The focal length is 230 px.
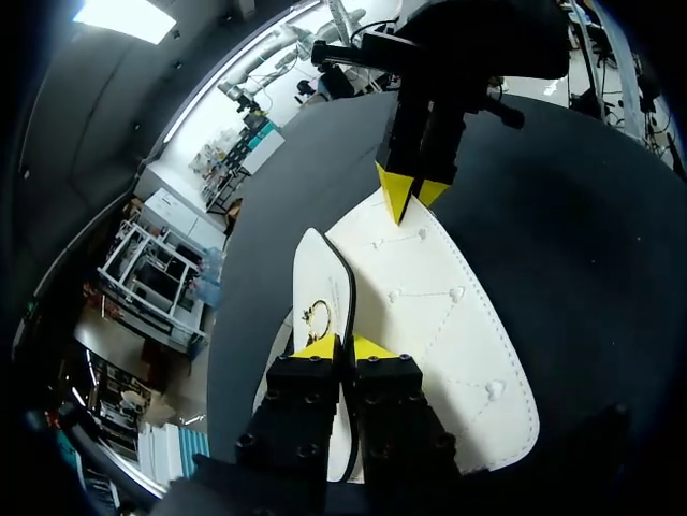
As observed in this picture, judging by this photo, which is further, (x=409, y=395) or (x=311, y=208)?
(x=311, y=208)

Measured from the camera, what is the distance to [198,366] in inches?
95.34

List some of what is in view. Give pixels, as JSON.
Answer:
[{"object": "ring clasp", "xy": [317, 316]}]

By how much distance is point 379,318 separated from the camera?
0.13 meters

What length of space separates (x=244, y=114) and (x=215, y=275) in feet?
11.46

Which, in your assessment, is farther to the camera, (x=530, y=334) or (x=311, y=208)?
(x=311, y=208)

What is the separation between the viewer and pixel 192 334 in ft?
8.73

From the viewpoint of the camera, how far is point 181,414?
207.7cm

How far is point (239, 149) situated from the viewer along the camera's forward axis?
4266 mm

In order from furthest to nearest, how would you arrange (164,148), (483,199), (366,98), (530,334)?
(164,148), (366,98), (483,199), (530,334)

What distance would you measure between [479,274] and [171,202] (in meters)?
5.12

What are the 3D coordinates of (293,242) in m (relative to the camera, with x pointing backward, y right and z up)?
(-0.374, -0.083, 0.023)

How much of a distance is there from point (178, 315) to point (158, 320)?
538 mm

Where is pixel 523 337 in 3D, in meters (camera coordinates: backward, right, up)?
(-0.103, 0.114, -0.051)

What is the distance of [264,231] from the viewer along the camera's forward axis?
0.51 meters

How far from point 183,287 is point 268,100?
4.20m

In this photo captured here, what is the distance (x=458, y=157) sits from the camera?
22.3 cm

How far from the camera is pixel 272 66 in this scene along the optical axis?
1.73 m
